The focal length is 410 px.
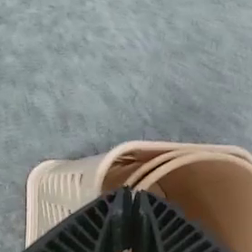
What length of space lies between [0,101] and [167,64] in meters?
0.135

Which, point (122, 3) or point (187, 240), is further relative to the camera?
point (122, 3)

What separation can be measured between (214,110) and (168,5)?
0.099m

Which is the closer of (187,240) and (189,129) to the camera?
(187,240)

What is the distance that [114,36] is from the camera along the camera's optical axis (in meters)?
0.327

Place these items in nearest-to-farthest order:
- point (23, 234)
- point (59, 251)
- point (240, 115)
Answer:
point (59, 251) → point (23, 234) → point (240, 115)

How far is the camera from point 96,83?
31.7cm

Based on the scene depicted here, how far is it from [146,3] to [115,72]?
6.8 cm

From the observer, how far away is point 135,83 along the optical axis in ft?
1.078

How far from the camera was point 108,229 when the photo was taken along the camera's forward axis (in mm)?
115

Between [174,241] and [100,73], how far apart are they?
0.738 feet

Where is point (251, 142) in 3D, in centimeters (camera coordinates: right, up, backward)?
(11.4, -1.5, -36.4)

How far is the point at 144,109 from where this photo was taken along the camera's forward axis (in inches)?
12.95

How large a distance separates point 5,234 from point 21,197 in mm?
26

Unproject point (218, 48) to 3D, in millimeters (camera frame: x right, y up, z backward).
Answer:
(83, 70, -363)

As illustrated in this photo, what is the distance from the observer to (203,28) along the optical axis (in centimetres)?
36.0

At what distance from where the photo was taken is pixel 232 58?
368 mm

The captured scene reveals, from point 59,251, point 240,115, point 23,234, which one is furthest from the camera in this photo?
point 240,115

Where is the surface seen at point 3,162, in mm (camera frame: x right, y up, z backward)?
(-82, -25, -285)

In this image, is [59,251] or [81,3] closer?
[59,251]

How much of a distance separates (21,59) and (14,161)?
0.072 metres

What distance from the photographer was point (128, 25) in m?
0.333

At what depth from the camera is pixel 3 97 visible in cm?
29.1
